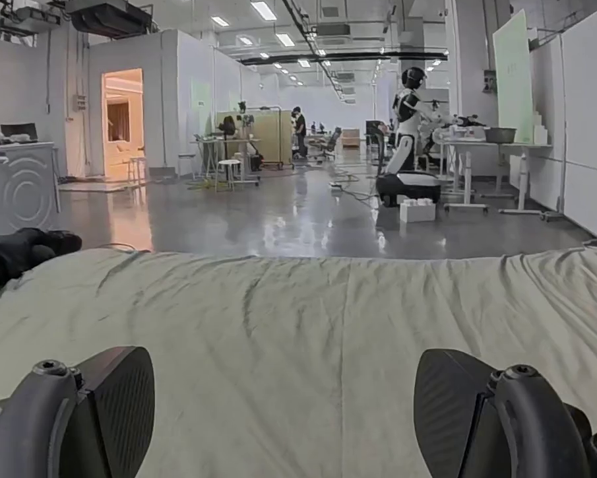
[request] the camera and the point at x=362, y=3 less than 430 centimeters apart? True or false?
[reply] False
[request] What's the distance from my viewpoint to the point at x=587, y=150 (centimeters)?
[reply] 250 centimeters
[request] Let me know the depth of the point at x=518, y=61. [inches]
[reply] 132 inches
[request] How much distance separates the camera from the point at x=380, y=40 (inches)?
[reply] 266 inches
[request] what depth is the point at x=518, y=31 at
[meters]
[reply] 3.18 meters
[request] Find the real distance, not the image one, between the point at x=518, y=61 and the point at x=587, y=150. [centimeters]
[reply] 148 centimeters
